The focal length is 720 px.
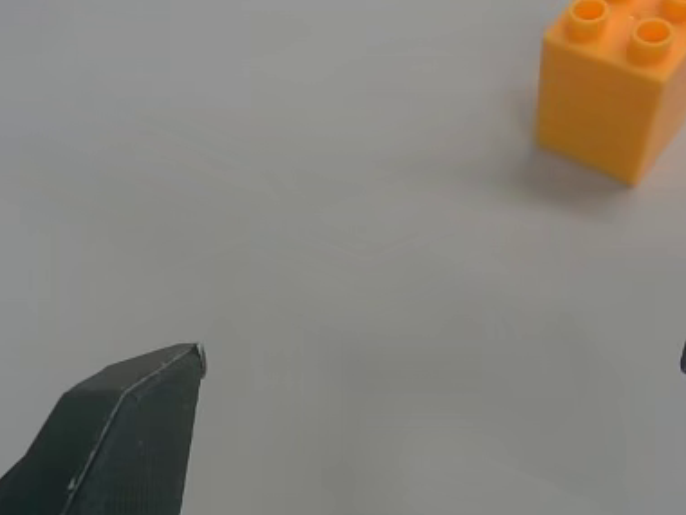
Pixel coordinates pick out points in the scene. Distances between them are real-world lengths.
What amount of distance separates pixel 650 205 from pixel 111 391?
0.146m

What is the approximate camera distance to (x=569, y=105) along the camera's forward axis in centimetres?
17.9

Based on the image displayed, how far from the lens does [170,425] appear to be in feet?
0.279

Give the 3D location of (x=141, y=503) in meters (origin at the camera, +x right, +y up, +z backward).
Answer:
(-0.021, -0.026, -0.073)

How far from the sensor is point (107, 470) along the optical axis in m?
0.065

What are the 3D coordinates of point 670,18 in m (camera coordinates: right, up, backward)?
(0.077, 0.056, -0.168)

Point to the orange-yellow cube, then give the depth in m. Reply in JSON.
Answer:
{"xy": [630, 69], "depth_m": 0.164}

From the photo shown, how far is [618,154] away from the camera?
0.584 ft

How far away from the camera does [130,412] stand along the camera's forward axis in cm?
7.2

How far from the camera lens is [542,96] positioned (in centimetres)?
18.2

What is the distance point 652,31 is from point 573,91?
0.022 meters

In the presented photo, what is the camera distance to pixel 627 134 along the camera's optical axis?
17.3 centimetres

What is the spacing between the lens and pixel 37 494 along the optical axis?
0.060 m
